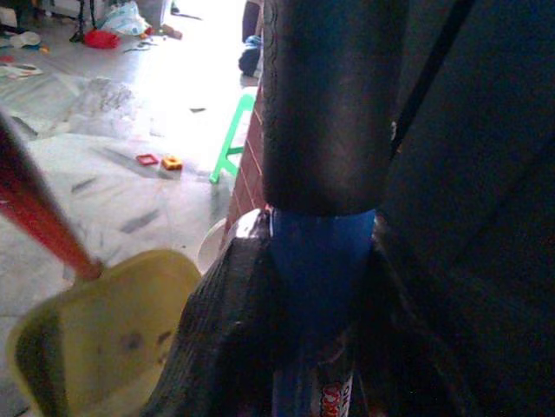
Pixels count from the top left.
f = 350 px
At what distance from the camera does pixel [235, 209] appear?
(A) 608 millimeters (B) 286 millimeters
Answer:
A
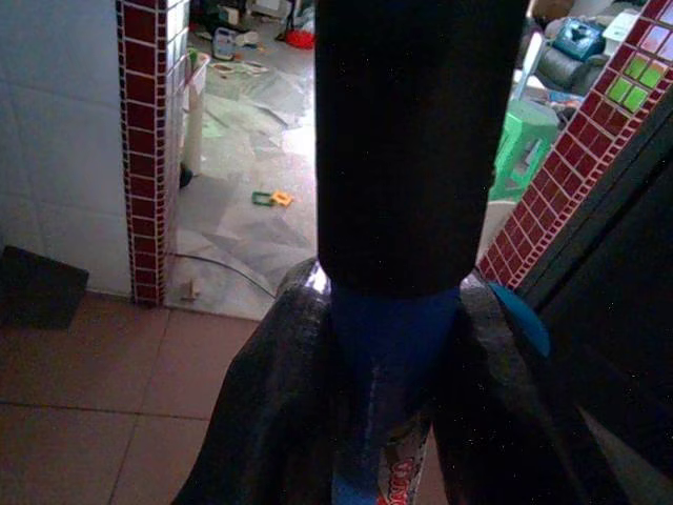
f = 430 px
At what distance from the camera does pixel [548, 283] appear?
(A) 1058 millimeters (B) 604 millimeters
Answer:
A
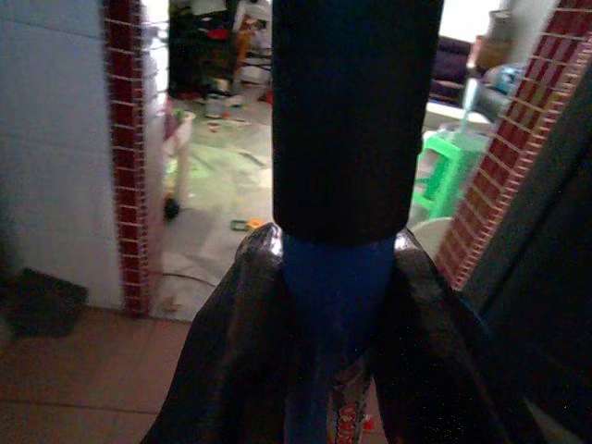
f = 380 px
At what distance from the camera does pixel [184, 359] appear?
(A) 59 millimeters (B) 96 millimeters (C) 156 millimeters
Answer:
A
